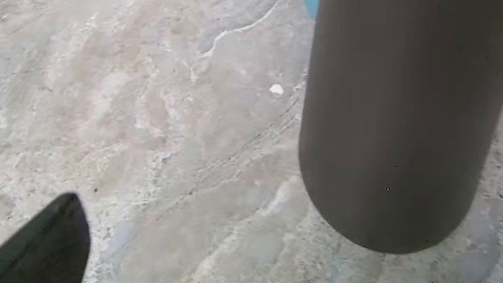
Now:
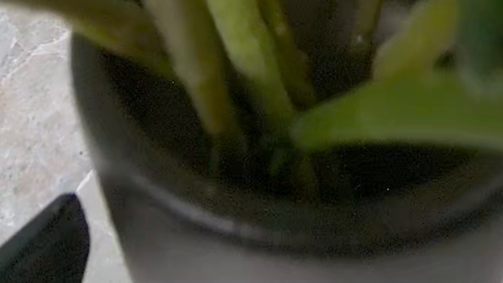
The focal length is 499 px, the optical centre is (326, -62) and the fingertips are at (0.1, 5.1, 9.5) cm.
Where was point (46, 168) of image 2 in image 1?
[193, 23]
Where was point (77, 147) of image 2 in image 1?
[216, 15]
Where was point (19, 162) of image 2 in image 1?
[174, 16]
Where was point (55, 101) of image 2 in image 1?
out of view
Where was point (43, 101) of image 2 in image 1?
out of view
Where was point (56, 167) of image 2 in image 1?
[200, 24]
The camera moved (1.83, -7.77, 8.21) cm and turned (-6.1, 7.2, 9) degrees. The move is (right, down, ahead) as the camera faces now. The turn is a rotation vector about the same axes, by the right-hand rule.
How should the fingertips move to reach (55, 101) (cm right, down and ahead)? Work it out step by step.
Same point in image 1: out of view, so can't triangulate
Depth ≈ 29.9 cm
Right of the camera ≈ -16.3 cm
Down from the camera ≈ 9.1 cm
Offset = (right, down, depth) - fingertips = (-16.3, 9.1, 29.9) - (0.1, 5.1, 9.5) = (-16.4, 4.0, 20.4) cm
Between the fingers? no
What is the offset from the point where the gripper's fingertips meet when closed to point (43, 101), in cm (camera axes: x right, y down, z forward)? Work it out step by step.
Same point in image 1: out of view, so can't triangulate
Depth ≈ 29.9 cm
Right of the camera ≈ -17.0 cm
Down from the camera ≈ 9.1 cm
Offset = (right, down, depth) - fingertips = (-17.0, 9.1, 29.9) - (0.1, 5.1, 9.5) = (-17.1, 4.0, 20.4) cm
Between the fingers? no
